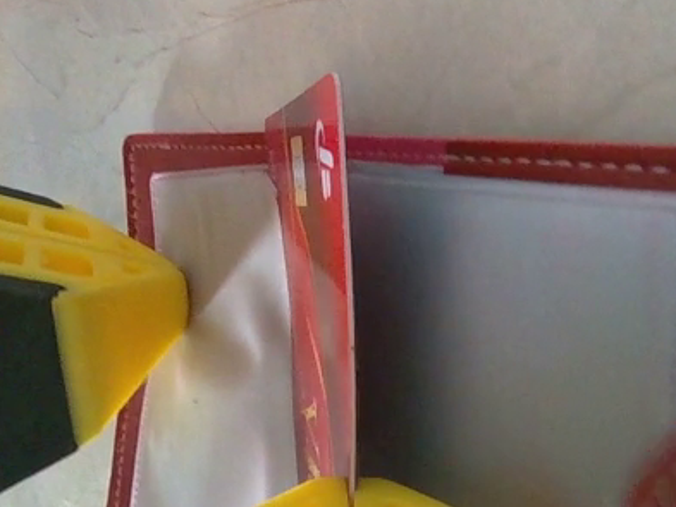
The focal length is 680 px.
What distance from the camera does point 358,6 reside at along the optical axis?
116 mm

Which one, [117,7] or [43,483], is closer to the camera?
[117,7]

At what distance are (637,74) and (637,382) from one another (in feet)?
0.129

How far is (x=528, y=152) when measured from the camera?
9.6 cm

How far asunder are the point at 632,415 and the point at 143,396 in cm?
12.8

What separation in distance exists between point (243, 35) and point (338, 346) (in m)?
0.075

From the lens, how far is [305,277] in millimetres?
111

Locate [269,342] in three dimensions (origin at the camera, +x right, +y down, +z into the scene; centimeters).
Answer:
(-1.4, 1.8, 13.7)

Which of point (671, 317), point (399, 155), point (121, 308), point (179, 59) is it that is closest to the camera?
point (671, 317)

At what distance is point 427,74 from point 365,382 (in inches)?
2.10

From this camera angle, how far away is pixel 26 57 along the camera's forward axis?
0.708 ft

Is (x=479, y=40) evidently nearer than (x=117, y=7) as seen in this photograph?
Yes

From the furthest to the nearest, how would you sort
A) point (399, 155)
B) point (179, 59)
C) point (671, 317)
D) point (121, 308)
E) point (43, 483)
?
point (43, 483)
point (179, 59)
point (121, 308)
point (399, 155)
point (671, 317)

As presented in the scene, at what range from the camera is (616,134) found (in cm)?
8.8

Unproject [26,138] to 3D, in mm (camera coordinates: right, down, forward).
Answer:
(-104, -38, 224)

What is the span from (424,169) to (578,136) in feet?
0.082

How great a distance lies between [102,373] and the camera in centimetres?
13.4

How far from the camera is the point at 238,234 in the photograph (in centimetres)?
14.3

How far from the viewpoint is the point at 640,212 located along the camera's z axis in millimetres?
84

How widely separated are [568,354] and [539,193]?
0.023 m

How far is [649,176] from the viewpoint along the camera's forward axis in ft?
0.276

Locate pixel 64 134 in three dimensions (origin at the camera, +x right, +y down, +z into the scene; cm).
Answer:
(-8.3, -3.6, 20.4)

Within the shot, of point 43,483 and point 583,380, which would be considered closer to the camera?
point 583,380
